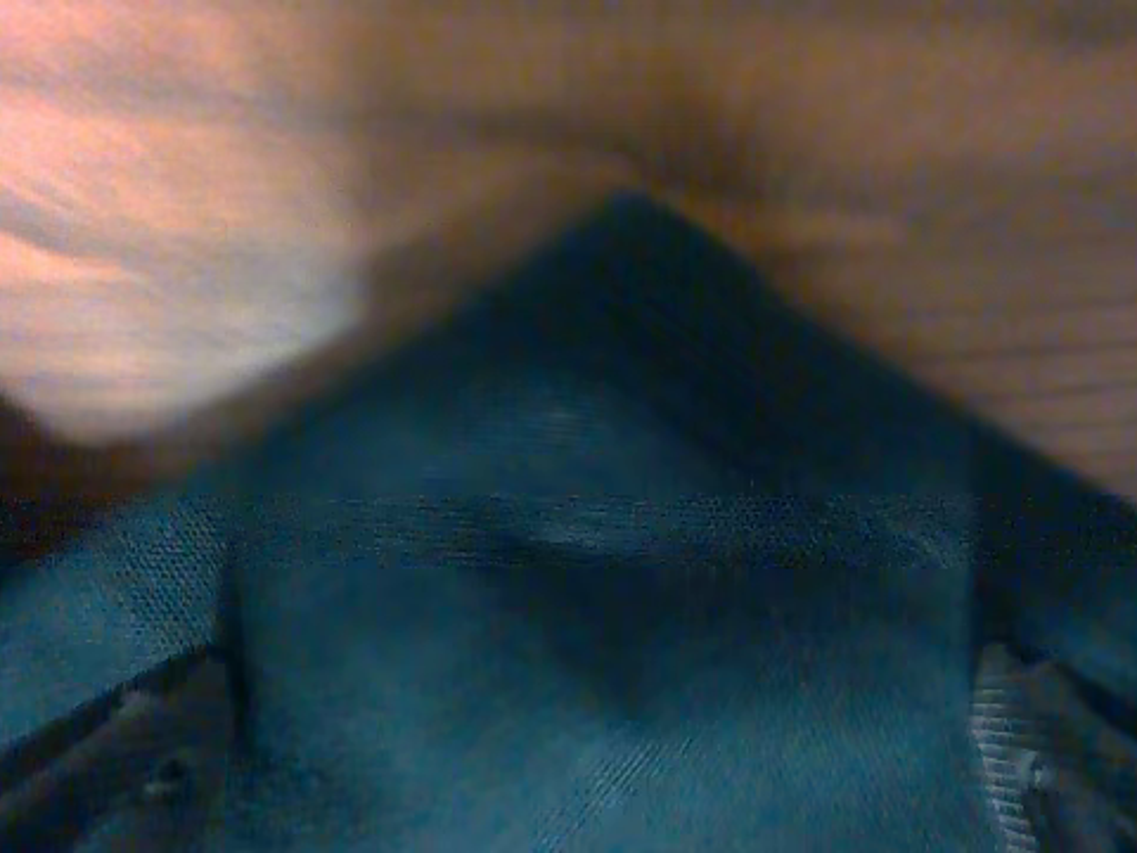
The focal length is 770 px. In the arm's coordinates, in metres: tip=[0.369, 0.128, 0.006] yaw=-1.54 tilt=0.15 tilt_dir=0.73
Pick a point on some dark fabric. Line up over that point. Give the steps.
Dark fabric: pixel (628, 558)
Where the gripper would land: (598, 687)
Error right in the image ≈ 0.004 m
Error up in the image ≈ 0.017 m
Image right, in the arm's axes = (cos(yaw), sin(yaw)) = (cos(-1.54), sin(-1.54)) = (0.031, -1.000)
Image up, in the arm's axes = (-sin(yaw), cos(yaw)) = (1.000, 0.031)
Move = error right × image right + error up × image up = 0.004 × (0.031, -1.000) + 0.017 × (1.000, 0.031) = (0.017, -0.003) m
New position = tip + move = (0.369, 0.128) + (0.017, -0.003) = (0.386, 0.125) m
Distance to move = √(0.017² + (-0.003)²) = 0.017 m
Lined up to begin with (within 0.02 m)? 0.017 < 0.02, so yes
